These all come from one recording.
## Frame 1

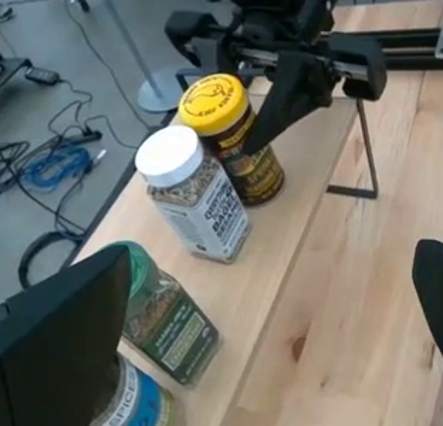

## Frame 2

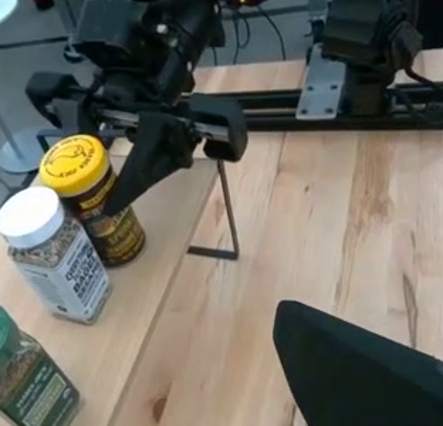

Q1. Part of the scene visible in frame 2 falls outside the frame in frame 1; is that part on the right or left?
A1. Right

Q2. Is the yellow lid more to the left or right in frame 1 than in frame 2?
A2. Right

